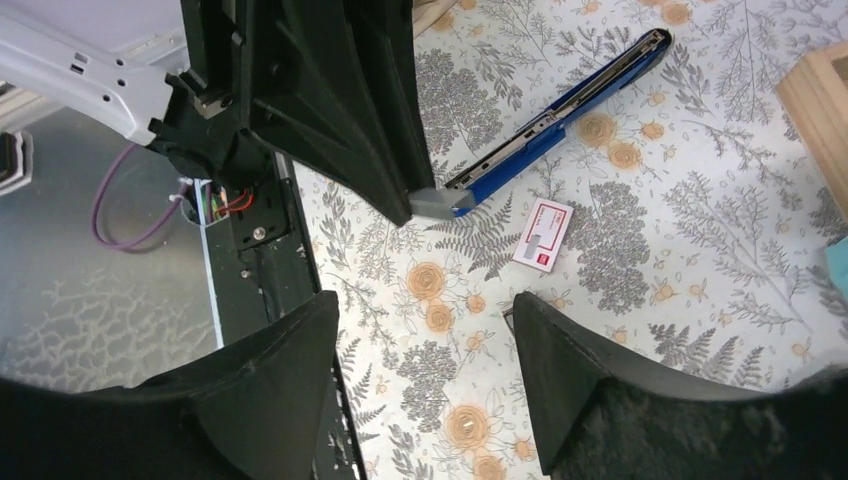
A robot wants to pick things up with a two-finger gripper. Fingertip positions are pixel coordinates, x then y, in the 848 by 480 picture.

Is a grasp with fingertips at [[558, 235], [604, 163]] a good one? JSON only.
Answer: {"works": false, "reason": "finger_hits_object"}

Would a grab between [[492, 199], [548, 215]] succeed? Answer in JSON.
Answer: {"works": false, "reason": "finger_hits_object"}

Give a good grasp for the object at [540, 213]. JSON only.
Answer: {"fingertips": [[515, 227], [573, 247]]}

